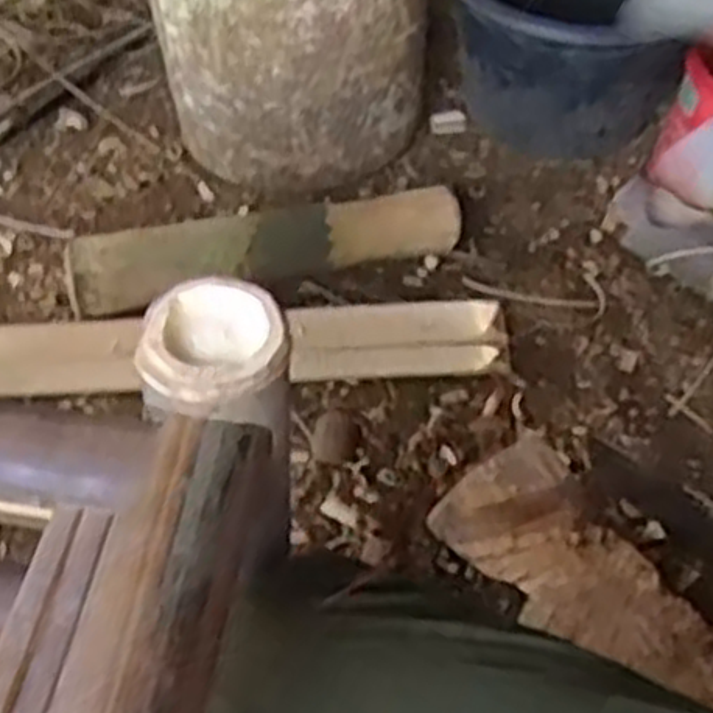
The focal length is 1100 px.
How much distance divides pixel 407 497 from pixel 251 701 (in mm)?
418

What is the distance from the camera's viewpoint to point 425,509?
0.90m

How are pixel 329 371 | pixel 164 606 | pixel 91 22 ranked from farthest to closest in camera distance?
pixel 91 22 > pixel 329 371 > pixel 164 606

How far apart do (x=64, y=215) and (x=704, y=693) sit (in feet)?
2.36

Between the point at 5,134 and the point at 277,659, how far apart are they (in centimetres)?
81.9

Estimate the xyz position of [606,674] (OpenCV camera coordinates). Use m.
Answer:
(0.115, 0.148, 0.533)

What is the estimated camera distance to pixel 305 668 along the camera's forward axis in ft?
1.66

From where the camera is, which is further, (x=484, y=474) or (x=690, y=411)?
(x=690, y=411)

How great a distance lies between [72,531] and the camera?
0.47m

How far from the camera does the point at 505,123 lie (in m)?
1.12

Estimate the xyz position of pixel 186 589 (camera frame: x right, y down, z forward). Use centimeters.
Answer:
(-6.8, 9.3, 43.7)

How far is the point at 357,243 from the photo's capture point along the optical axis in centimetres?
100.7

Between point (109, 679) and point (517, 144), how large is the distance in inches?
33.26

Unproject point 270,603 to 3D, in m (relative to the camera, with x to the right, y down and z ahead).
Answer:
(-0.041, 0.117, 0.526)

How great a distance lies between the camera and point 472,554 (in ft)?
2.85

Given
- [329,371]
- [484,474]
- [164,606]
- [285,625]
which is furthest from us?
[329,371]

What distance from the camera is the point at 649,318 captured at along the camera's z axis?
1033 millimetres

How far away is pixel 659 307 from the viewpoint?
1.04 metres

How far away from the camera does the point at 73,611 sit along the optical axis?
0.44 metres

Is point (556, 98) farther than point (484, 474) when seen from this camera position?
Yes

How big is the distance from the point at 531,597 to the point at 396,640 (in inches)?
12.95

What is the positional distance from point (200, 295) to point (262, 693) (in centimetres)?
18.3

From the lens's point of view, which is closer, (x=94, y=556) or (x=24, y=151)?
(x=94, y=556)
